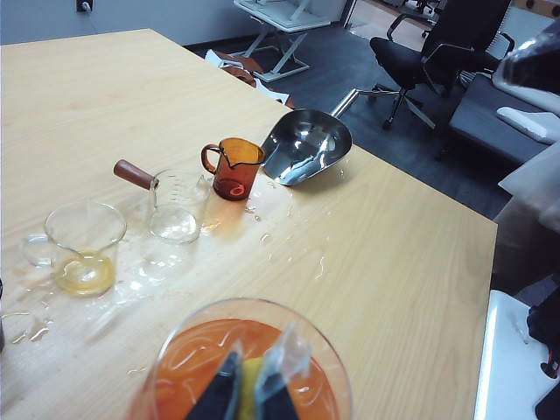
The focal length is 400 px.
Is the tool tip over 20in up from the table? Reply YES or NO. NO
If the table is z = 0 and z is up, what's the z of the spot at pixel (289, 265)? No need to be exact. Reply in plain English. It's 0in up.
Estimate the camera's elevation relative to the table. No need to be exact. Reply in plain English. The camera is at 12in.
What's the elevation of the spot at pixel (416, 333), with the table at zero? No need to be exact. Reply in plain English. Its height is 0in.
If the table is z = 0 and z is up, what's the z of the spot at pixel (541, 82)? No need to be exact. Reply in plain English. It's 11in up.
